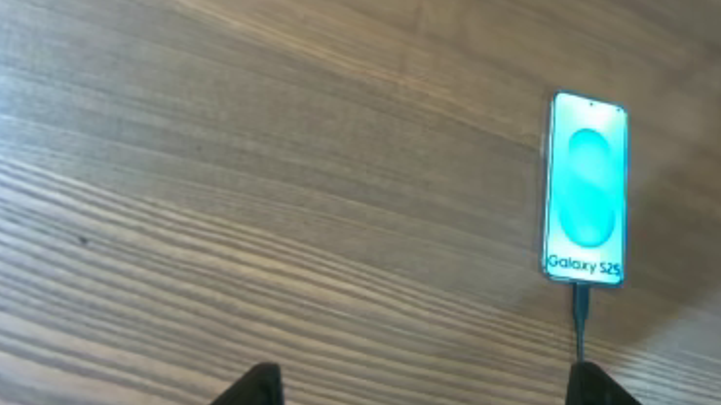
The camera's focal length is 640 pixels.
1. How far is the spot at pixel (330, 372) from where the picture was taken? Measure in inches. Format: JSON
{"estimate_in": 15.9}
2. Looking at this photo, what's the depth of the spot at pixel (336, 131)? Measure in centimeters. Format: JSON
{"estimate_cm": 42.8}
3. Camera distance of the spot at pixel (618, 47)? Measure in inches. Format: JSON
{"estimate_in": 19.9}
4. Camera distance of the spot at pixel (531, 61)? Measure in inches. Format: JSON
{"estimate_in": 18.9}
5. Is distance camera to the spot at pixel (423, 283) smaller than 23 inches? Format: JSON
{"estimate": true}
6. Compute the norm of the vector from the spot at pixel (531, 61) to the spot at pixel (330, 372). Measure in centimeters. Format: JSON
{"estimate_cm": 27.5}
